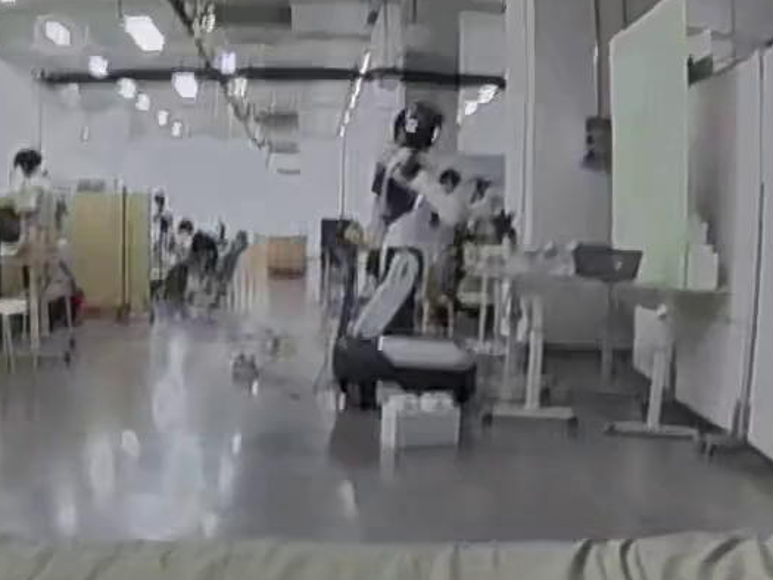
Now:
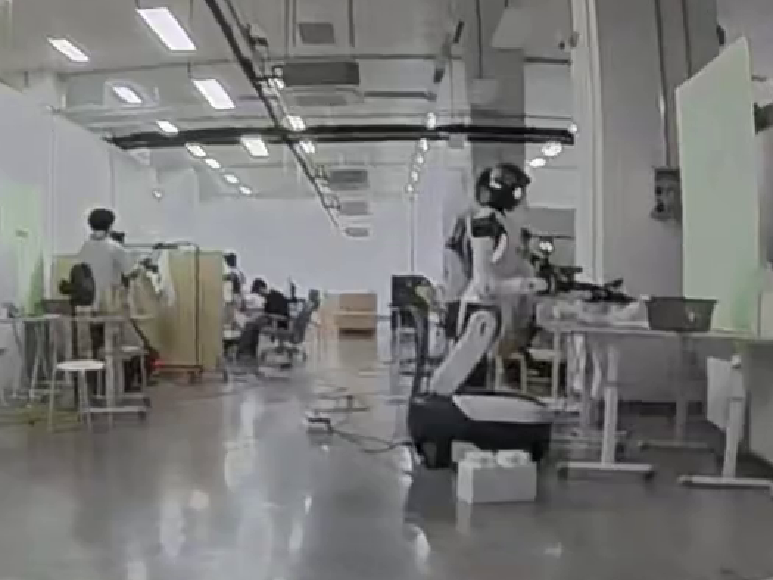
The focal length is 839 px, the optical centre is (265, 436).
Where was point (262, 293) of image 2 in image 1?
[190, 234]
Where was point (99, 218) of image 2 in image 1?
[25, 158]
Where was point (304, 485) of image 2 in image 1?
[231, 426]
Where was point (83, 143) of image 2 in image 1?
[11, 82]
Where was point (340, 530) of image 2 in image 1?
[266, 473]
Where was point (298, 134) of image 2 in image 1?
[229, 74]
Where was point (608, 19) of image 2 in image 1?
out of view
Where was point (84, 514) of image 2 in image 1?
[11, 458]
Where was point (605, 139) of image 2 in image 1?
[538, 86]
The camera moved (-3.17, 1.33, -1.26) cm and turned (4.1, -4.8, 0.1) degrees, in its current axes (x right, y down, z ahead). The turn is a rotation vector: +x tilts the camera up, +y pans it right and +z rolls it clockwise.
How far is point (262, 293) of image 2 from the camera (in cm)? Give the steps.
Match in image 1: (190, 234)
Lens distortion: small
With the camera's turn undone = (190, 234) rotated by (-4.1, 4.8, -0.1) degrees = (261, 297)
Disparity in y = 297 − 293 = 4 px, too small to triangulate
Depth ≈ 712.9 cm
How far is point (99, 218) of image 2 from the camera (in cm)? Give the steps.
Match in image 1: (25, 158)
Lens distortion: too large to triangulate
Depth ≈ 667.1 cm
